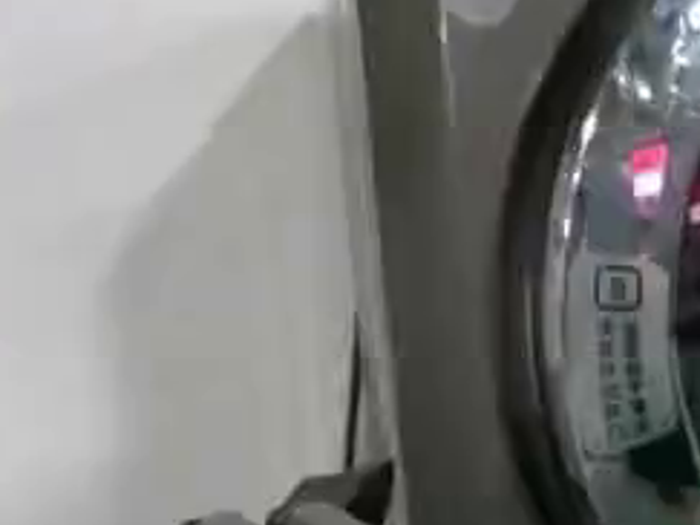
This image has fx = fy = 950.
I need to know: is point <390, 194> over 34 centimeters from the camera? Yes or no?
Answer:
yes
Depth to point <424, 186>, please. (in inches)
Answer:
about 20.7 inches
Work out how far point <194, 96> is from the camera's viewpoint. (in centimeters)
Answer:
about 128.4 centimeters
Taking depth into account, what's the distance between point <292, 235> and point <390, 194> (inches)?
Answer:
about 29.2 inches
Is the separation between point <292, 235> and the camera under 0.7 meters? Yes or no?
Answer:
no
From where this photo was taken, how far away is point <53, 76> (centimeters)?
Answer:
about 128.1 centimeters
